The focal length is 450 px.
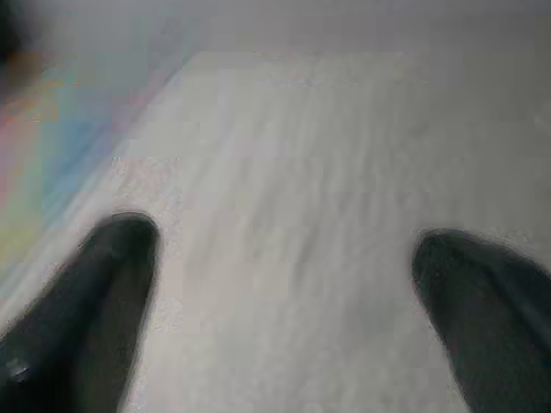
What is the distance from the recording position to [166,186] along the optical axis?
816 mm

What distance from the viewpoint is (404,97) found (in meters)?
0.972

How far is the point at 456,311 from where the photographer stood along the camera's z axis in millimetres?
87

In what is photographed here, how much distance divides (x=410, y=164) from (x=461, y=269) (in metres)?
0.727

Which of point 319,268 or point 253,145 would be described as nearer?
point 319,268

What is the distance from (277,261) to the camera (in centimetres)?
62.6

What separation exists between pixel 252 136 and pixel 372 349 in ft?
1.771

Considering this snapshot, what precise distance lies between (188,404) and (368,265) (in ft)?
0.940

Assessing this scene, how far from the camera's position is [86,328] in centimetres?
6.4

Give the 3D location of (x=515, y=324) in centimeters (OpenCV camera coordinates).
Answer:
(3.6, 1.8, 6.8)

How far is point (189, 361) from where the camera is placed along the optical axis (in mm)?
513

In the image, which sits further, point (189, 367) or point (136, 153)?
point (136, 153)

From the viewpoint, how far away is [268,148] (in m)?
0.871

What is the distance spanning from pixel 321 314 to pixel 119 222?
0.479 metres

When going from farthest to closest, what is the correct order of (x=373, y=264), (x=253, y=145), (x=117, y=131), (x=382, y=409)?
1. (x=117, y=131)
2. (x=253, y=145)
3. (x=373, y=264)
4. (x=382, y=409)

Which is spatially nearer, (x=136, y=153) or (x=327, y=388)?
(x=327, y=388)

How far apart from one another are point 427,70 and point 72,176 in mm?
830

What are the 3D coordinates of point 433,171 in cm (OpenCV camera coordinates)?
(26.4, -5.8, 75.5)

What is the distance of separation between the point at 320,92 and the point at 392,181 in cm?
37.7

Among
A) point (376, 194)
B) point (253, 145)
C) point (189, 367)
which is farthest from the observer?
point (253, 145)

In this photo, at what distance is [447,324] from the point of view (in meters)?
0.092

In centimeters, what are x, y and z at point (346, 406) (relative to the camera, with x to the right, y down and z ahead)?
(7.2, 20.3, 45.0)

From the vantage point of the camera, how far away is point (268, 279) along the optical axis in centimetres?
60.1
